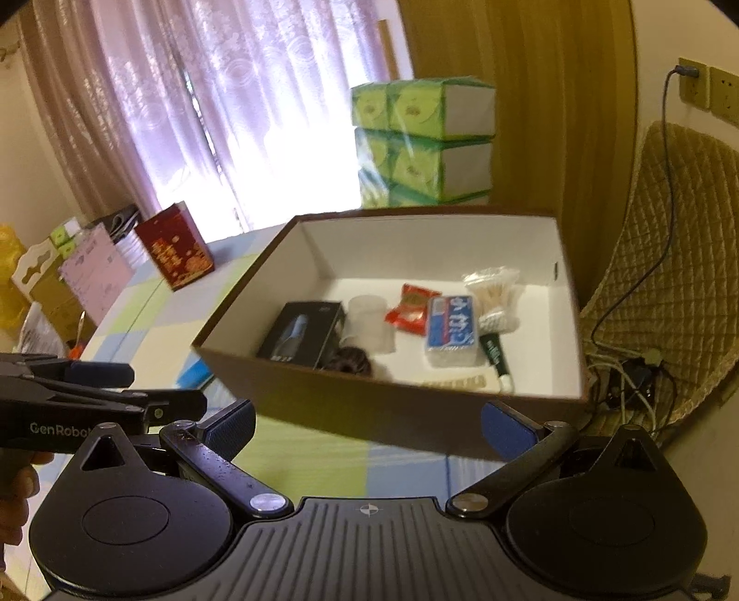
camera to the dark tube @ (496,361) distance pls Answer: Approximately 13.3 in.
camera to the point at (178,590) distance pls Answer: Approximately 1.3 in.
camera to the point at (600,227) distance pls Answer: Approximately 27.1 in.
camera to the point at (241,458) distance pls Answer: Approximately 13.3 in.
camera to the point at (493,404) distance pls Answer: Approximately 4.8 in.
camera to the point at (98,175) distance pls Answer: Approximately 52.2 in.
